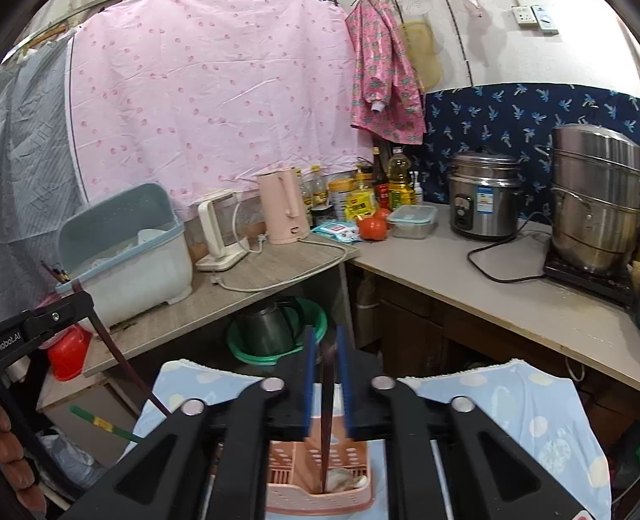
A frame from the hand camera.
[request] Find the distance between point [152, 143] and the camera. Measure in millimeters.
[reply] The camera is separated from point [152, 143] by 630 mm.
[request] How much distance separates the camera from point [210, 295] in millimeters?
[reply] From the lens, point [210, 295] is about 609 mm away.
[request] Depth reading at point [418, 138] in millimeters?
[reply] The scene depth at point [418, 138] is 965 mm.
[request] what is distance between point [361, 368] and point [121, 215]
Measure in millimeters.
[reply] A straight line from point [361, 368] to point [121, 215] would be 802 mm long.
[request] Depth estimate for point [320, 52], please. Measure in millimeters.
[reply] Point [320, 52] appears at a camera distance of 874 mm.
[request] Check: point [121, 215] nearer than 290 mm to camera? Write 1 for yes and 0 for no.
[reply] 0
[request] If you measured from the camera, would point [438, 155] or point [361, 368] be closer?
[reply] For point [438, 155] versus point [361, 368], closer to the camera is point [361, 368].
